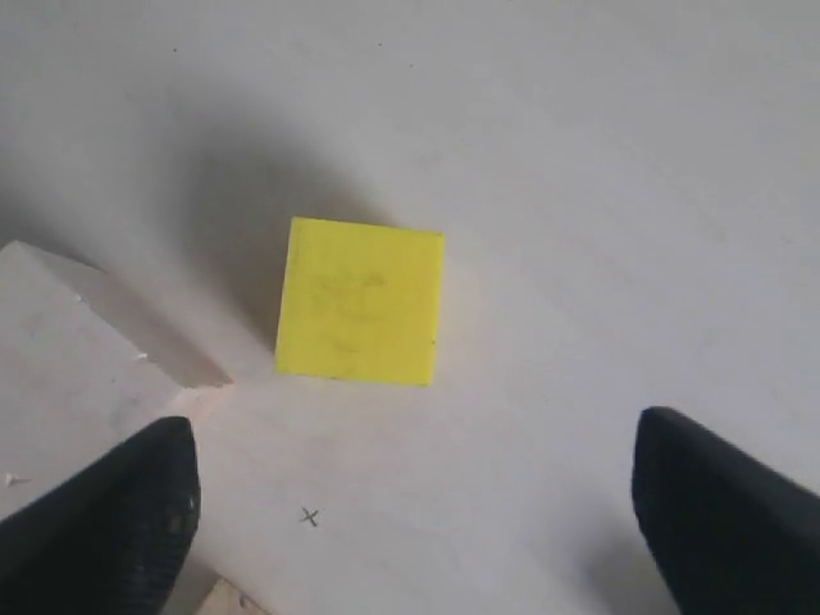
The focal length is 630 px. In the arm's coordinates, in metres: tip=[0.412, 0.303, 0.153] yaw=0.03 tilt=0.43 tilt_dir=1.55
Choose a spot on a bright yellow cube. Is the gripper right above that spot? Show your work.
Bright yellow cube: at (363, 282)
Going straight down, the gripper lands at: (394, 381)
Offset right in the image ≈ -0.014 m
Offset up in the image ≈ 0.041 m
Image right, in the arm's axes = (cos(yaw), sin(yaw)) = (cos(0.03), sin(0.03)) = (1.000, 0.030)
Image up, in the arm's axes = (-sin(yaw), cos(yaw)) = (-0.030, 1.000)
Move = offset right * image right + offset up * image up = -0.014 * (1.000, 0.030) + 0.041 * (-0.030, 1.000) = (-0.015, 0.041) m
Target = tip + move = (0.412, 0.303) + (-0.015, 0.041) = (0.397, 0.344) m
Distance to move = sqrt((-0.015)^2 + 0.041^2) = 0.044 m
Lined up (within 0.02 m)? 0.044 >= 0.02, so no
